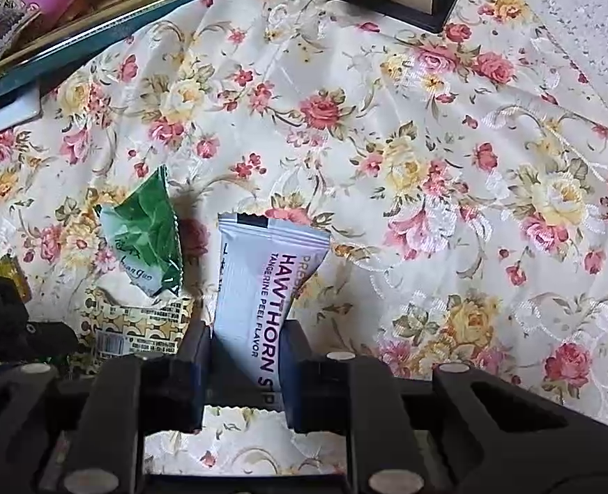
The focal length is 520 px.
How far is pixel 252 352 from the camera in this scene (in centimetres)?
13.7

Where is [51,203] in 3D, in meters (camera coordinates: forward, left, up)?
(0.308, 0.163, 0.027)

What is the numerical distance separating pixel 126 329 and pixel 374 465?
21.8 cm

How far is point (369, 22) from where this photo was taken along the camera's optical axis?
11.84 inches

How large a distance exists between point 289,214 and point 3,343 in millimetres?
159

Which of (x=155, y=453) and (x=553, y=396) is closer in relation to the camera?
(x=553, y=396)

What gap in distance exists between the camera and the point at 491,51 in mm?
281

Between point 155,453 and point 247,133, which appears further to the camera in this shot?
point 247,133

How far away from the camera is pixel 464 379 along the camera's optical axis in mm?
88

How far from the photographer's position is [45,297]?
29.0 cm

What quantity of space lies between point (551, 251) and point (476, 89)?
0.097m

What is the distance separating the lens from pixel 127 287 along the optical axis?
0.281 m

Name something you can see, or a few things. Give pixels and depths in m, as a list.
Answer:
- hawthorn strip packet (259,286): 0.142 m

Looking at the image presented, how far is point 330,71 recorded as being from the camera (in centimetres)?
29.5

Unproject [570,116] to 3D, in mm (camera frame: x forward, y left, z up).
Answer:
(254, -149, 69)

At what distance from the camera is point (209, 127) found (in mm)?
291

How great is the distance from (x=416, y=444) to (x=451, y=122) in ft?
0.774

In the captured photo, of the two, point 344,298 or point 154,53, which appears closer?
point 344,298
